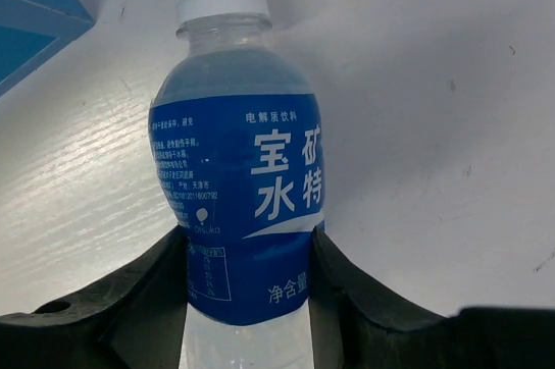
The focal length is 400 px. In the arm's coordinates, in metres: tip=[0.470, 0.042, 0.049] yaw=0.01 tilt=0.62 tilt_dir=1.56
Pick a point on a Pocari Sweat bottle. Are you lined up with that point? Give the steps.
Pocari Sweat bottle: at (237, 126)
Spot straight below the gripper: (250, 235)
Offset right in the image: about -0.002 m
Offset up in the image: about 0.043 m
Image right, in the arm's axes = (cos(yaw), sin(yaw)) = (cos(0.01), sin(0.01)) = (1.000, 0.010)
Image up, in the arm's axes = (-sin(yaw), cos(yaw)) = (-0.010, 1.000)
Move = offset right * image right + offset up * image up = -0.002 * (1.000, 0.010) + 0.043 * (-0.010, 1.000) = (-0.002, 0.043) m
New position = tip + move = (0.470, 0.042) + (-0.002, 0.043) = (0.468, 0.085) m
Length of the move = sqrt((-0.002)^2 + 0.043^2) = 0.043 m
Lined up (within 0.02 m)? 0.043 >= 0.02, so no
